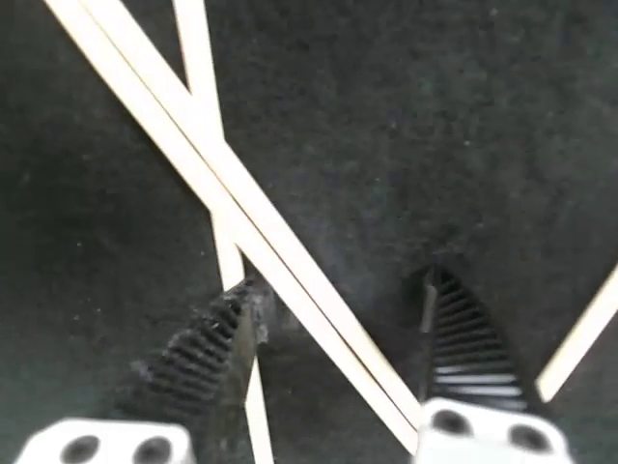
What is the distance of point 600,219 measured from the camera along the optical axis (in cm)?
11.1

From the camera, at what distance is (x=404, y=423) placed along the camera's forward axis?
0.140 m

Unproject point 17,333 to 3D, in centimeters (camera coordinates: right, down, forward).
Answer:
(-7.9, 3.0, 12.1)

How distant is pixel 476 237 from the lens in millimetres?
112

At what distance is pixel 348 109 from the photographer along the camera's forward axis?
0.098 meters

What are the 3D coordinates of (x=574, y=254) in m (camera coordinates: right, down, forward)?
(0.071, 0.007, 0.115)

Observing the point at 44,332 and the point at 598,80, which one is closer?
the point at 598,80

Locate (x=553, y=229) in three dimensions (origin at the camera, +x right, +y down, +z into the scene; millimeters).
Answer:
(63, 1, 112)

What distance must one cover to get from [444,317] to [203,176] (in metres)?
0.064

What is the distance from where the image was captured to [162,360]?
0.302 ft

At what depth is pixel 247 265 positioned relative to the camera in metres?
0.116

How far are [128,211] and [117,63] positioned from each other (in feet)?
0.111

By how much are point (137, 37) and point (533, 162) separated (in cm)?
9.2

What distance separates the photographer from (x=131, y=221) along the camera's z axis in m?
0.108

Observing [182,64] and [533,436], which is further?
[182,64]

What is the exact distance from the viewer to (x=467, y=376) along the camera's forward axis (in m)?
0.085

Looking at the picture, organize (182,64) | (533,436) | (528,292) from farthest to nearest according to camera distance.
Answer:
(528,292) > (182,64) > (533,436)

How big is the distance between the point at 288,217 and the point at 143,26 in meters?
0.051

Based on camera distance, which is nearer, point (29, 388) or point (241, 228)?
point (241, 228)

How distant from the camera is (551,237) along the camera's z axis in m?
0.113

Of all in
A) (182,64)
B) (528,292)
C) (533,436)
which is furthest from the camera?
(528,292)

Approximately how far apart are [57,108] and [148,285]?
0.048 m

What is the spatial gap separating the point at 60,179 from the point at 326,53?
0.222ft
